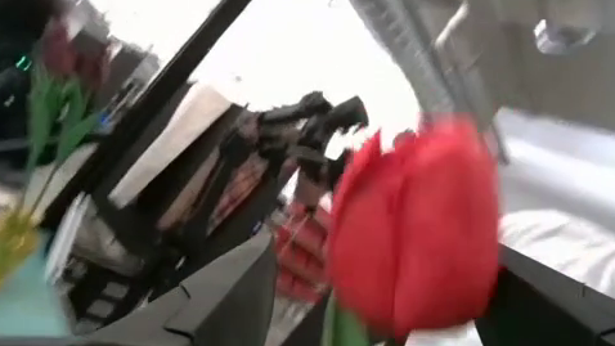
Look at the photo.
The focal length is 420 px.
camera to the spot at pixel [245, 53] distance pls
A) 8.15 m
B) 4.20 m
Answer: B
camera to the spot at pixel [543, 153] distance pls
A) 3.35 m
B) 1.87 m
Answer: A
camera to the spot at pixel [273, 89] distance pls
A) 4.29 m
B) 1.04 m
C) 2.11 m
D) 0.51 m
Answer: A
